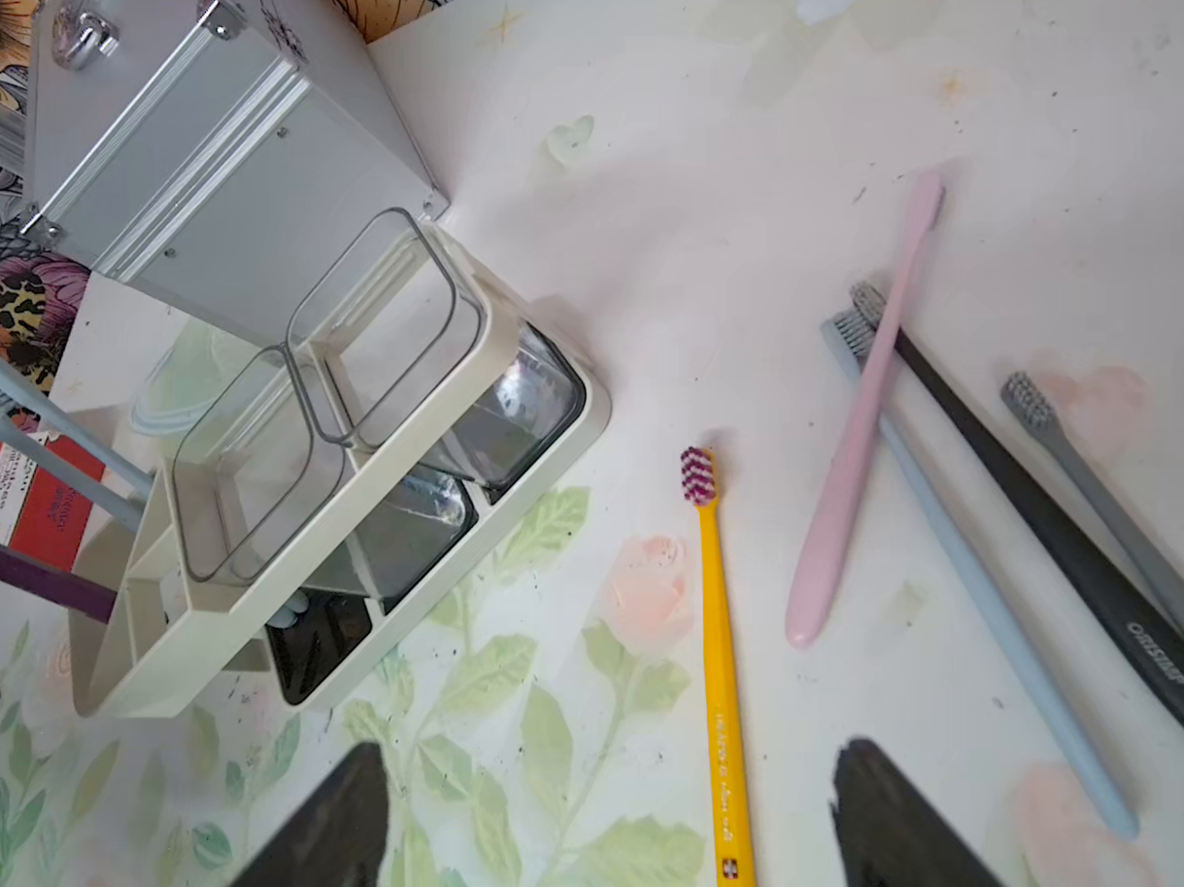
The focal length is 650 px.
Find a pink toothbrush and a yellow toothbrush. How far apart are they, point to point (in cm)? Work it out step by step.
Pink toothbrush: at (856, 443), depth ≈ 25.9 cm
Yellow toothbrush: at (720, 644), depth ≈ 26.1 cm
Difference in the image plane ≈ 9.2 cm
Depth difference = 26.1 - 25.9 = 0.2 cm
Straight-line distance = √(difference in the image plane² + depth difference²) = √(9.2² + 0.2²) = 9.2 cm
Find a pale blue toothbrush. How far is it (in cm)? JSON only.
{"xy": [70, 472], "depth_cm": 27.3}
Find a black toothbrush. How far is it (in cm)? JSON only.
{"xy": [1086, 574], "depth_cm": 21.3}
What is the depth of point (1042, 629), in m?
0.220
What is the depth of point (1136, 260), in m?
0.241
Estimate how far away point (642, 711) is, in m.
0.272
